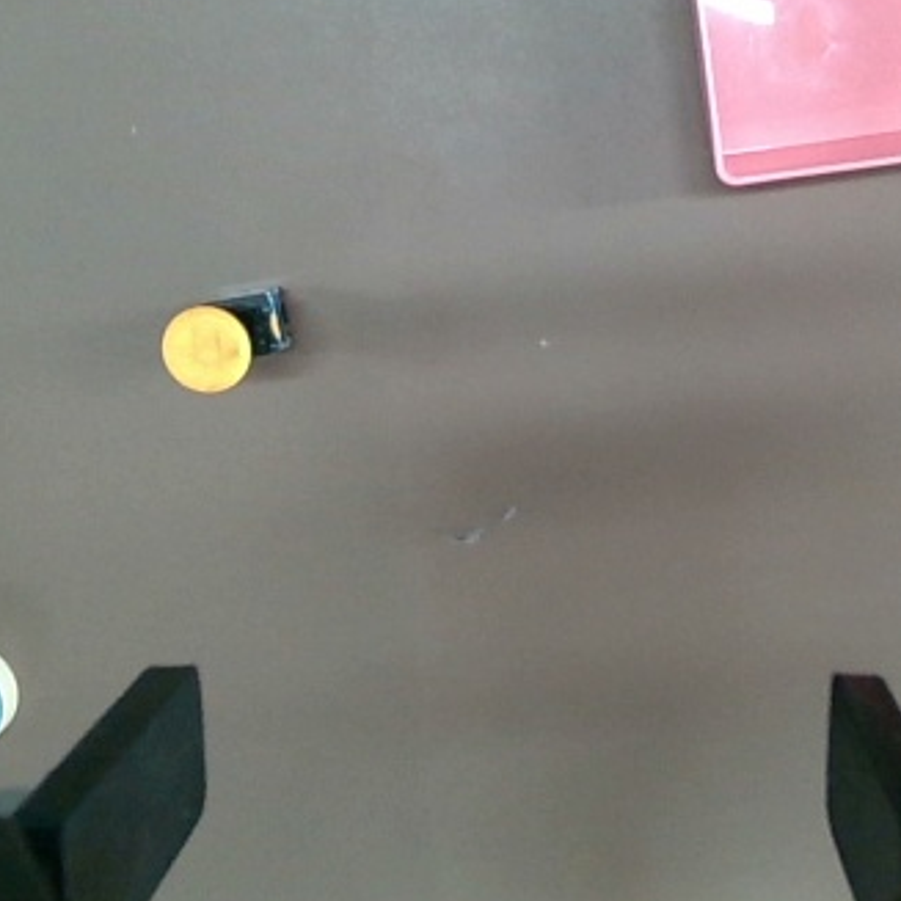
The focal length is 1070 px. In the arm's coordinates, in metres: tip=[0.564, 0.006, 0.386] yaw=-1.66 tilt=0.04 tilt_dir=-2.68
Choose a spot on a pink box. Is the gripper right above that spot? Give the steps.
Pink box: pixel (866, 34)
Going straight down, the gripper lands at: (552, 316)
Error right in the picture: about 0.158 m
Error up in the picture: about 0.141 m
Picture right, in the arm's axes = (cos(yaw), sin(yaw)) = (cos(-1.66), sin(-1.66)) = (-0.089, -0.996)
Picture up, in the arm's axes = (-sin(yaw), cos(yaw)) = (0.996, -0.089)
Move = error right * picture right + error up * picture up = 0.158 * (-0.089, -0.996) + 0.141 * (0.996, -0.089) = (0.126, -0.170) m
Target = tip + move = (0.564, 0.006) + (0.126, -0.170) = (0.690, -0.164) m
Distance to move = sqrt(0.126^2 + (-0.170)^2) = 0.212 m
Lined up (within 0.02 m)? 0.212 >= 0.02, so no
